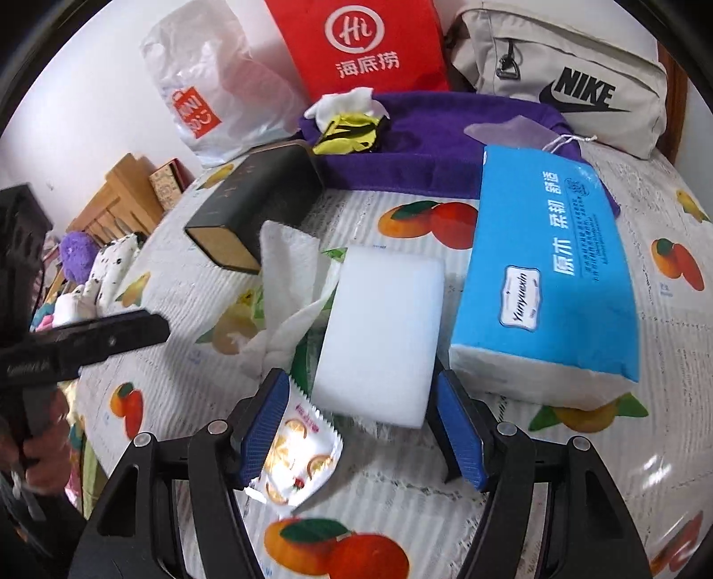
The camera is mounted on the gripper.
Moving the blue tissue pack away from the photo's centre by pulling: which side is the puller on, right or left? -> Right
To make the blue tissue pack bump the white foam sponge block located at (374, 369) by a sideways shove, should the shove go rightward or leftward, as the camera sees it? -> Leftward
